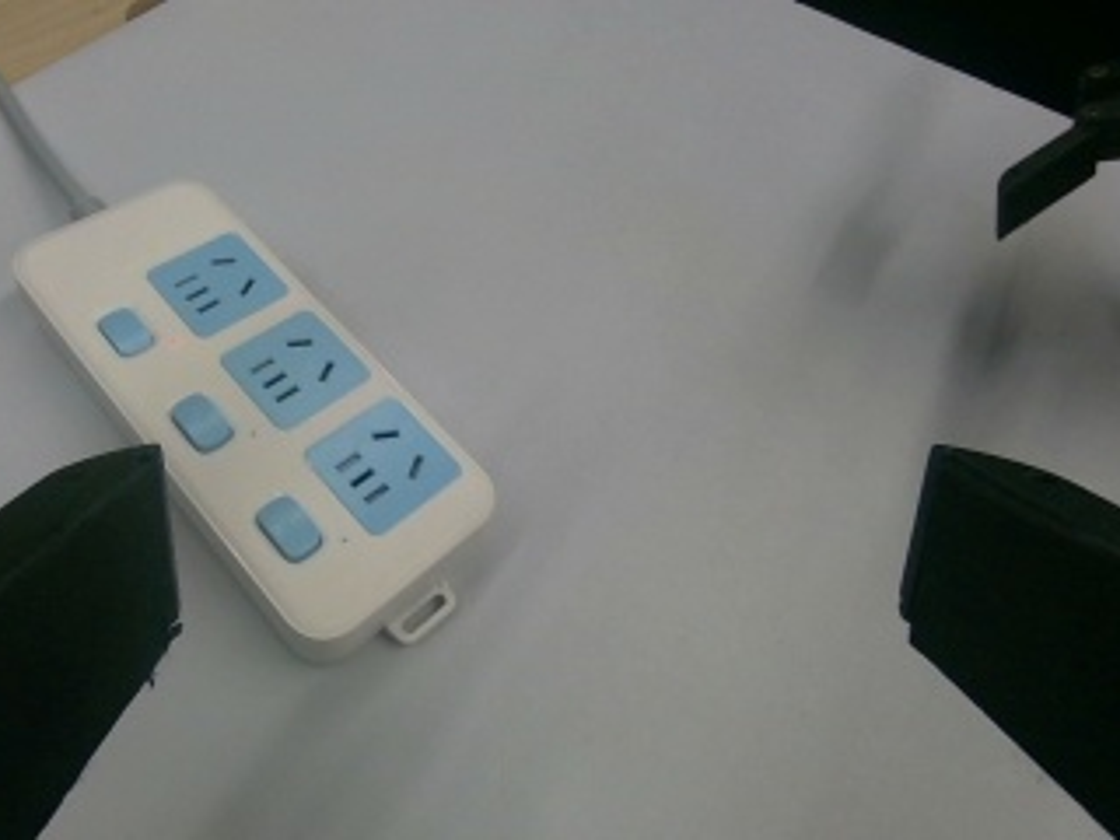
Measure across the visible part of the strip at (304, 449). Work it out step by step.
True size ≈ 17.4 cm
Edge pixels: (118, 207), (440, 625)
Size in pixels = √((440 - 118)² + (625 - 207)²) = 528 px
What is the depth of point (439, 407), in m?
0.268
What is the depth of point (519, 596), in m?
0.237
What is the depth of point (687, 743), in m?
0.222
